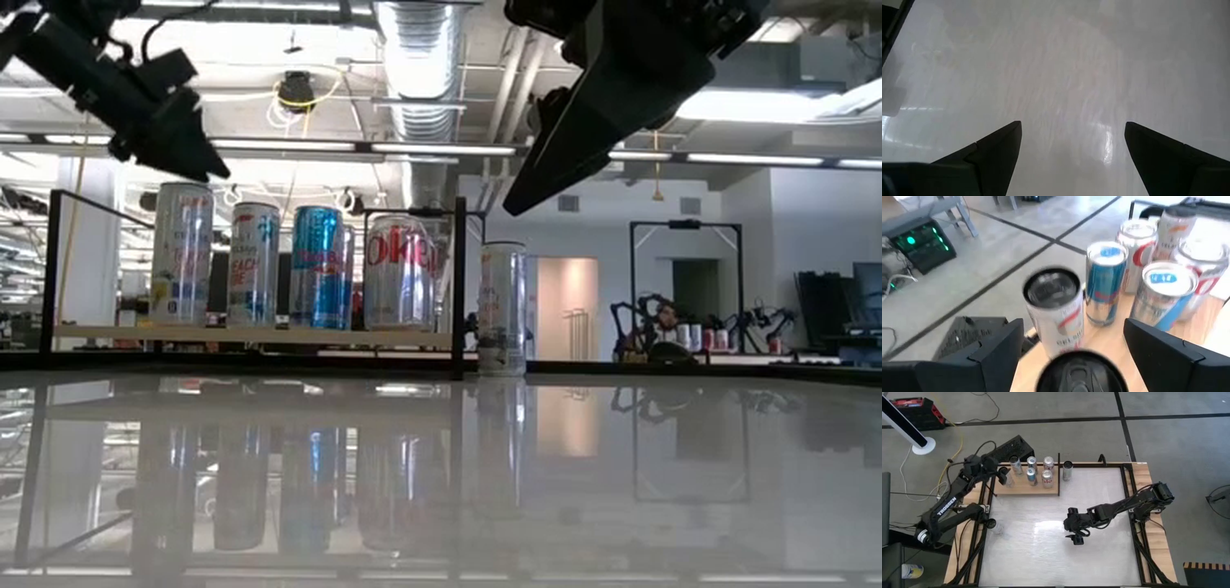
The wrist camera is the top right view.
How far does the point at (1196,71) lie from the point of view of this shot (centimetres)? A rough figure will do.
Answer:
25 centimetres
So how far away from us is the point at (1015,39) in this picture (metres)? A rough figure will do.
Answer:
0.27 metres
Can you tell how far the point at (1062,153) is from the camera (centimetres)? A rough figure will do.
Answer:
21 centimetres
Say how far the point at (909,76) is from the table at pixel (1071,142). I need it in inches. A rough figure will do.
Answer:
10 inches
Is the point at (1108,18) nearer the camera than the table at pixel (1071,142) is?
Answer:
Nope
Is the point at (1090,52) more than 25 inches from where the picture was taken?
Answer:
Nope
